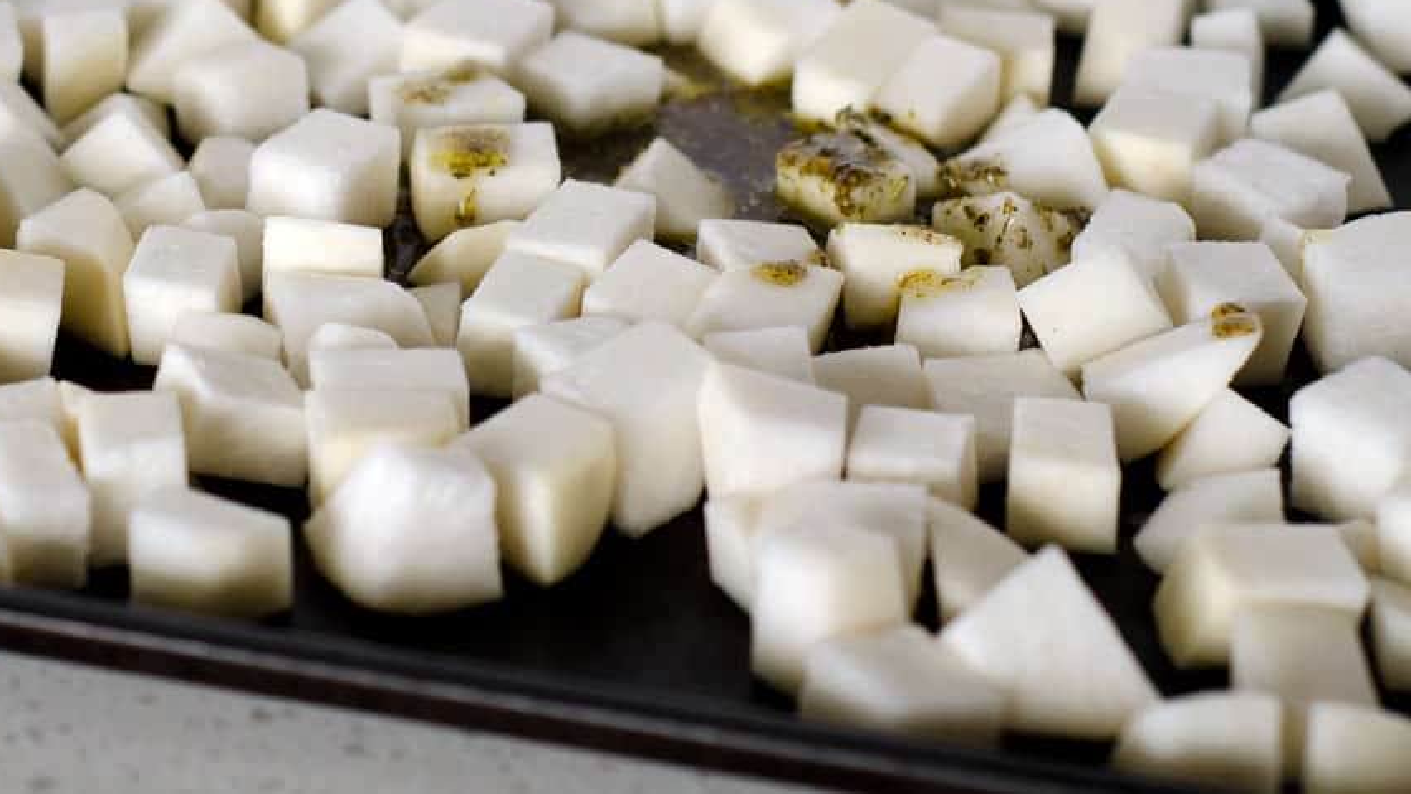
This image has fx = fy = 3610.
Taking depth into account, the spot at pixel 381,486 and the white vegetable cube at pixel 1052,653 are 76 mm apart.
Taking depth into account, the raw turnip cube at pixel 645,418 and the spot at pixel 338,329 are 41 mm apart.
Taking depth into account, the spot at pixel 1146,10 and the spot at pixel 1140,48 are 7 mm apart.
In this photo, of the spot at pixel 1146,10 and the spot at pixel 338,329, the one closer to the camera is the spot at pixel 338,329.
